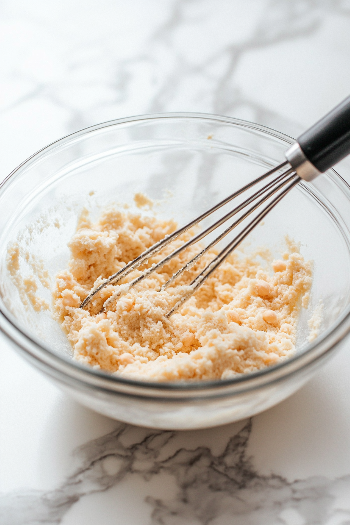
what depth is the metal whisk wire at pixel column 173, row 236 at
Around 38.9 cm.
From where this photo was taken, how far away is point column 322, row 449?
Around 36.7 cm.
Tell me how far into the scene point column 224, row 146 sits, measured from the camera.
Around 45.7 cm.
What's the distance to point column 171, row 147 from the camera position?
Around 46.2 cm.
